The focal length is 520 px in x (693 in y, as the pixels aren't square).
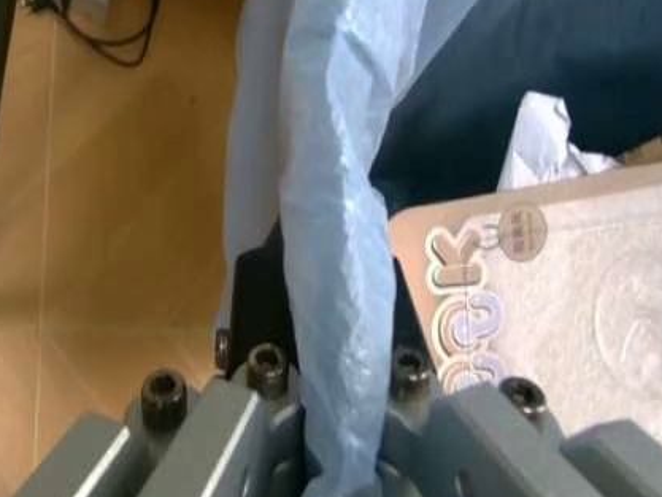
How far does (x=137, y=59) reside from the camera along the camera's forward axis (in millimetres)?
921

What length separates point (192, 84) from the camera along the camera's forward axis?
973 millimetres

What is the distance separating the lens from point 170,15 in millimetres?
980

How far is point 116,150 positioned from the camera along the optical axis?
2.825 feet

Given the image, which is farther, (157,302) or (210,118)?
(210,118)

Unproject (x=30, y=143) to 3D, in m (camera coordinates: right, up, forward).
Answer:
(-0.490, 0.128, 0.784)

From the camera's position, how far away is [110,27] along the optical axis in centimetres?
90.5

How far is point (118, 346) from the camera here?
31.15 inches

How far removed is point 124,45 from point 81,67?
89mm

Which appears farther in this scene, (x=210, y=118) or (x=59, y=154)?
(x=210, y=118)

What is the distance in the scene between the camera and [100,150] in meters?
0.845

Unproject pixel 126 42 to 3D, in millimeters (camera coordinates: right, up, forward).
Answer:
(-382, 289, 916)

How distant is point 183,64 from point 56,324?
0.443 metres

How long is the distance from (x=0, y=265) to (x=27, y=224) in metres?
0.063

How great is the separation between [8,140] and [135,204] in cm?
21.3

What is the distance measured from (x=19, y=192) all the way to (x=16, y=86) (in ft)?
0.461

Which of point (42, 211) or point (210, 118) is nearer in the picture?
point (42, 211)

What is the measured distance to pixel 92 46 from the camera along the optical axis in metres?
0.879

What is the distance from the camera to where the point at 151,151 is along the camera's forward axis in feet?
2.942

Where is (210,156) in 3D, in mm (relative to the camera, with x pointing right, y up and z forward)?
(-230, 131, 959)

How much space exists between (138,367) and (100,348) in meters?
0.064
